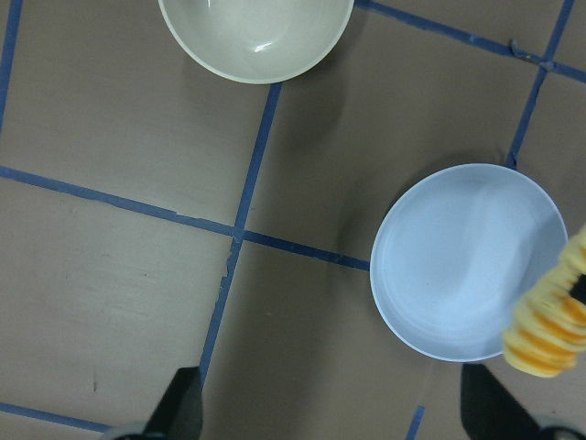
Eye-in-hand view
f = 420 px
Q1. Estimate the sideways and vertical offset of the plate at (472, 236) from the gripper's line of sight.
A1. 16.9 centimeters right / 1.1 centimeters up

Q2. With 16 centimeters more along my pointing direction, would I still be short of the plate at (472, 236)? Yes or no?
A2. yes

